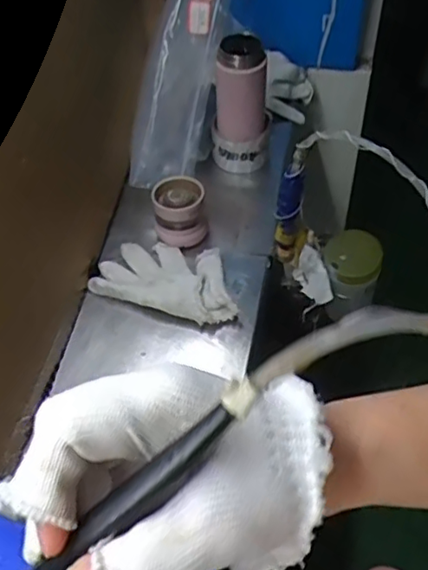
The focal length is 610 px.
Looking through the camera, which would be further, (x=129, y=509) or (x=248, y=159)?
(x=248, y=159)

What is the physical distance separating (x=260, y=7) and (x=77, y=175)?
41.8 centimetres

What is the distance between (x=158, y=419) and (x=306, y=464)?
2.19 inches

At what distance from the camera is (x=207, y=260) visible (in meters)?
0.77

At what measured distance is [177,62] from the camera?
2.521ft

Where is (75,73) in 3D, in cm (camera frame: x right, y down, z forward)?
(-17.1, -26.2, 75.3)

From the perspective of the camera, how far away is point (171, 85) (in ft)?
2.59

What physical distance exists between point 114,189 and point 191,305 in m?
0.23

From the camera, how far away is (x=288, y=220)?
28.63 inches

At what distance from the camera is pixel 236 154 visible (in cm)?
84.7

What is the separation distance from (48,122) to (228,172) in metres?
0.27

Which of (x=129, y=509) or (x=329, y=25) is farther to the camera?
(x=329, y=25)

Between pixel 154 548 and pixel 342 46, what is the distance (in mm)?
929

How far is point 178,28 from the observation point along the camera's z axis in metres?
0.74

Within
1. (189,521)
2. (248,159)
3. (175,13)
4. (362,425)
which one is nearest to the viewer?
(189,521)

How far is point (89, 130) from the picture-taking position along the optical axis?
784 mm

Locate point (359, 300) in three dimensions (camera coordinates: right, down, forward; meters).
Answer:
(0.197, 0.021, 0.821)

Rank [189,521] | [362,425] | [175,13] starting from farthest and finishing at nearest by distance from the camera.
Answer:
1. [175,13]
2. [362,425]
3. [189,521]

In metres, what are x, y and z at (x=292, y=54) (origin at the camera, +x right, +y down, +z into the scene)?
(0.128, -0.379, 1.000)

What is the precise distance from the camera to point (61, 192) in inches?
30.30

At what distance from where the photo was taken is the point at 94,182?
79.8cm

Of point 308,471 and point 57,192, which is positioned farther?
point 57,192

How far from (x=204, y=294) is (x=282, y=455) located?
0.52 m
